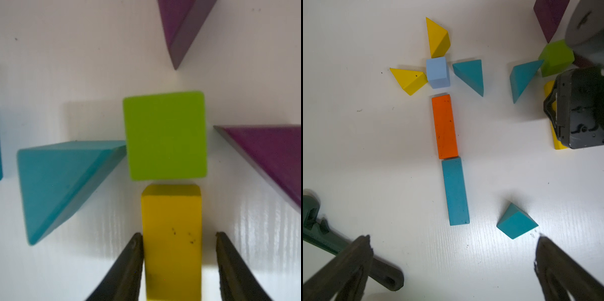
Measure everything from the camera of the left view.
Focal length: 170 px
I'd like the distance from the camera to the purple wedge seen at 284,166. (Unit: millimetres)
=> approx. 58 millimetres
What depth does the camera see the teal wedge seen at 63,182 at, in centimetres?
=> approx. 8.0 centimetres
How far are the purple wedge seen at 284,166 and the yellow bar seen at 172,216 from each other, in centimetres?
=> approx. 5.4 centimetres
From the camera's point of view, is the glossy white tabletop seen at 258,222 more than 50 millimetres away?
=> yes
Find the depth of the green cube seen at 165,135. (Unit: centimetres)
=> approx. 6.7 centimetres
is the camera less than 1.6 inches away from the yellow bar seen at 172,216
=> no
